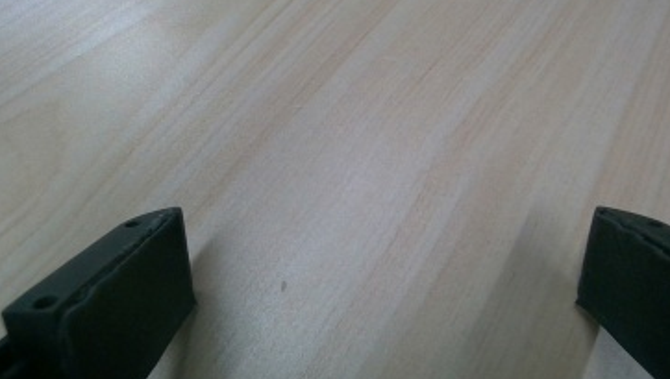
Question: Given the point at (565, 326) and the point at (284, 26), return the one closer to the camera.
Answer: point at (565, 326)

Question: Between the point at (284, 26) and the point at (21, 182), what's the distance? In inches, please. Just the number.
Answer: 3.7

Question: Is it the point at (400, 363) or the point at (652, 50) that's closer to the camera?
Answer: point at (400, 363)

